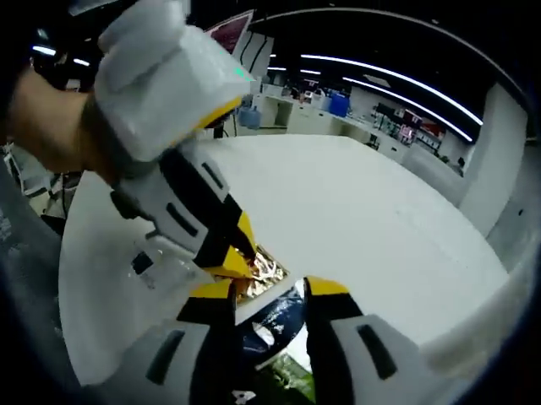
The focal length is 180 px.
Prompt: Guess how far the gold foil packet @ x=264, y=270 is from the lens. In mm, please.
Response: About 165 mm

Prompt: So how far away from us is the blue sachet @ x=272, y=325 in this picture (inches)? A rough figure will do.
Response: About 5 in

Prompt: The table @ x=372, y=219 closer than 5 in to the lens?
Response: Nope

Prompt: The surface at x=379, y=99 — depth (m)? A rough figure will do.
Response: About 4.09 m

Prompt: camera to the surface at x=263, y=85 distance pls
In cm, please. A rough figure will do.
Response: About 309 cm

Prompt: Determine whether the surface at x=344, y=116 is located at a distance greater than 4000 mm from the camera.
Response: Nope

